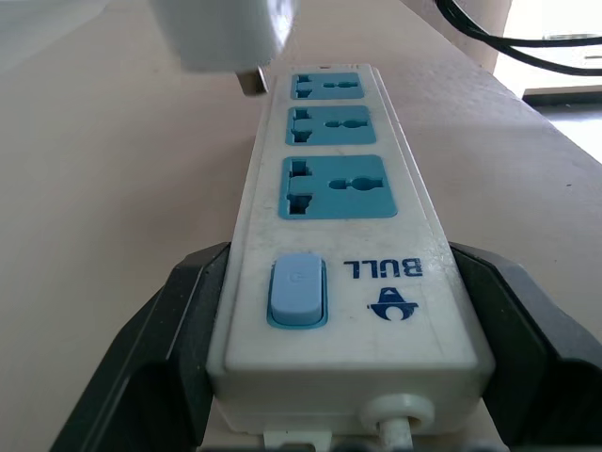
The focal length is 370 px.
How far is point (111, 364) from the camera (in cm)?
6.0
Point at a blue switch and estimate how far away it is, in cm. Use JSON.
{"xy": [297, 294], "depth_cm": 7.7}
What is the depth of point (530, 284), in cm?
7.1
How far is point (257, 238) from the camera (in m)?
0.095
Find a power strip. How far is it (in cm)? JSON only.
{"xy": [348, 333], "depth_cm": 7.3}
